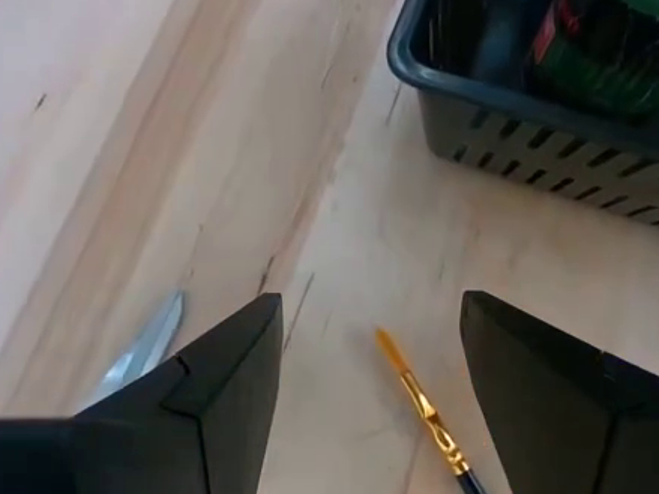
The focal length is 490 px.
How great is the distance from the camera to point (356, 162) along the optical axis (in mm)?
149

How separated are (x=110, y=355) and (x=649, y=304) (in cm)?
15.0

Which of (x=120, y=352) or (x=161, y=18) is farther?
(x=161, y=18)

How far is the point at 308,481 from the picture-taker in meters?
0.12

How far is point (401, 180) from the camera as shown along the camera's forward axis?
147 mm

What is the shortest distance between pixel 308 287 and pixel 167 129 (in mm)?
68

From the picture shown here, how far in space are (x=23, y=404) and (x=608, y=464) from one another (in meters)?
0.14

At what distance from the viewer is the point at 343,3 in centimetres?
16.5

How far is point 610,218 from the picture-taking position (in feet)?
0.46

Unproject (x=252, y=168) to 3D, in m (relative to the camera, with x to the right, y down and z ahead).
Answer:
(-0.023, -0.024, 0.150)

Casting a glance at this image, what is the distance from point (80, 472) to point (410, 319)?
4.23 inches

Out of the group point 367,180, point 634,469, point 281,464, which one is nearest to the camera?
point 634,469

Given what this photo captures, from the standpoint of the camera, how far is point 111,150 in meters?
0.15

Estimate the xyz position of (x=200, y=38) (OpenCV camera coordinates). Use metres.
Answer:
(-0.043, -0.070, 0.164)

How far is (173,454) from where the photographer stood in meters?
0.05

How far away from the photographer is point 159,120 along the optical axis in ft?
0.51

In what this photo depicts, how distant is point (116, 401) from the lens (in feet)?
0.20

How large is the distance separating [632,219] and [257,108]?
11.8 centimetres

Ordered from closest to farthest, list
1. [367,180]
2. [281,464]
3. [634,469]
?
[634,469] → [281,464] → [367,180]

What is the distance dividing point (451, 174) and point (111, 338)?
0.11 metres

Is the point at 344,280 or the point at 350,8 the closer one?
the point at 344,280

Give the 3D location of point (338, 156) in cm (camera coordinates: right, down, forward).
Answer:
(0.3, -2.8, 15.0)

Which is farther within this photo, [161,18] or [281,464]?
[161,18]
